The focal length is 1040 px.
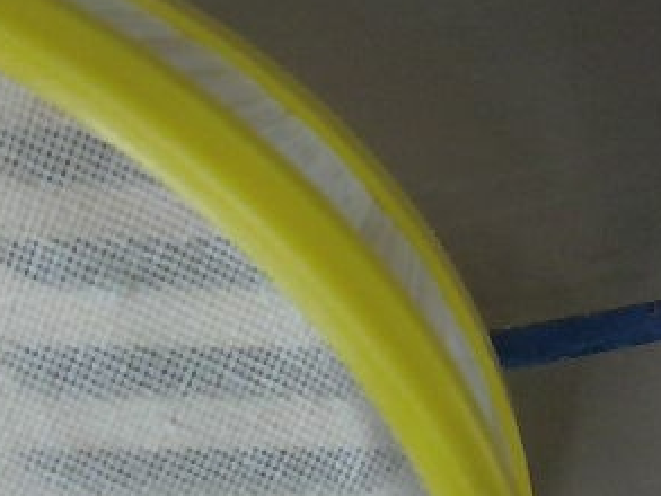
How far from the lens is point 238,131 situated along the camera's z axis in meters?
0.108

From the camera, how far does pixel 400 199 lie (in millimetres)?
137

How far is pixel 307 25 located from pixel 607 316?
9.6 centimetres

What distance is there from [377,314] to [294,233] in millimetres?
12

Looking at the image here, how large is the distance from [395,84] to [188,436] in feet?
0.371

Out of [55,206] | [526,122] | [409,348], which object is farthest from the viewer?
[526,122]

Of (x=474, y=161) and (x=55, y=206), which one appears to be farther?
(x=474, y=161)

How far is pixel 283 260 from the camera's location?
0.106 meters

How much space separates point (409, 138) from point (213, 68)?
12.5cm

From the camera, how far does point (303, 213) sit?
4.21 inches

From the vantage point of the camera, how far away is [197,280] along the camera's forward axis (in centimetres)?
14.1

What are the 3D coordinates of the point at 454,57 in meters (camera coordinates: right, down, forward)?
(0.028, -0.043, 0.234)

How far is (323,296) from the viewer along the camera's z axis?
10.6 centimetres

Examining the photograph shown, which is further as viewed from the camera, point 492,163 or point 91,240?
point 492,163

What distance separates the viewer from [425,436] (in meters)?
0.110

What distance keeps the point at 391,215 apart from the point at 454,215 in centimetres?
11.4

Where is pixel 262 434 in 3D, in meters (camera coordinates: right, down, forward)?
(-0.009, 0.026, 0.146)

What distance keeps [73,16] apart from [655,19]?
15.7cm

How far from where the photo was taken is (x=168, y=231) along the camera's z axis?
0.139 m

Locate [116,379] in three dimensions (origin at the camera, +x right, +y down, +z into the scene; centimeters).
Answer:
(-3.0, 1.9, 15.0)

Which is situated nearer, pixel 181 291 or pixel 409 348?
pixel 409 348

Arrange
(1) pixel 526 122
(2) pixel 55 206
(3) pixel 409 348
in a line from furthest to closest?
(1) pixel 526 122 → (2) pixel 55 206 → (3) pixel 409 348

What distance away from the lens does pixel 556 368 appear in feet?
0.809
